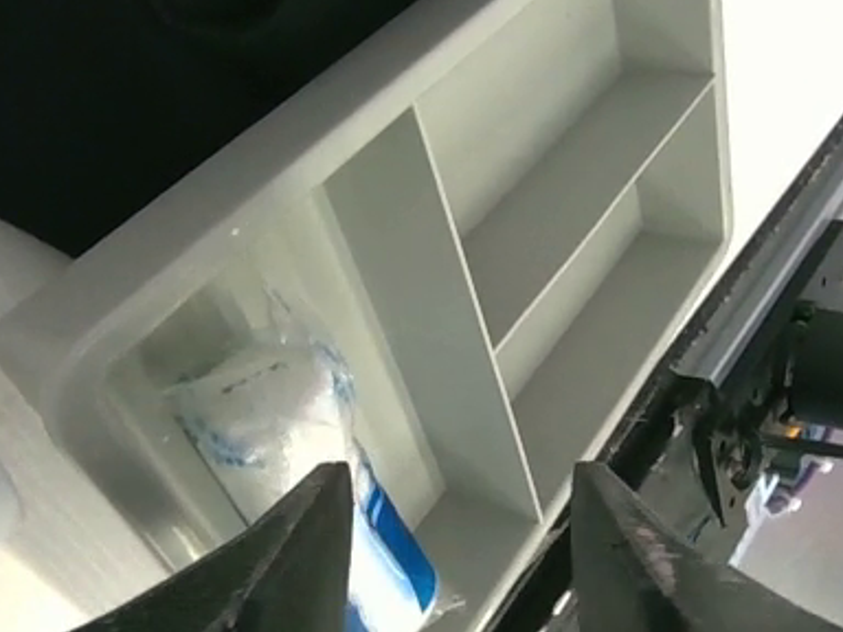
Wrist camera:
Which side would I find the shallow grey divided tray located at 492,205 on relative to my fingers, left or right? right
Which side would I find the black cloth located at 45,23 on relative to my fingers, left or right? left
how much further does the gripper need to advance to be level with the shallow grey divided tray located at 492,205 11.5 centimetres
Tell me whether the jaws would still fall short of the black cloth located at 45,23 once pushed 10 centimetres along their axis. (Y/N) N
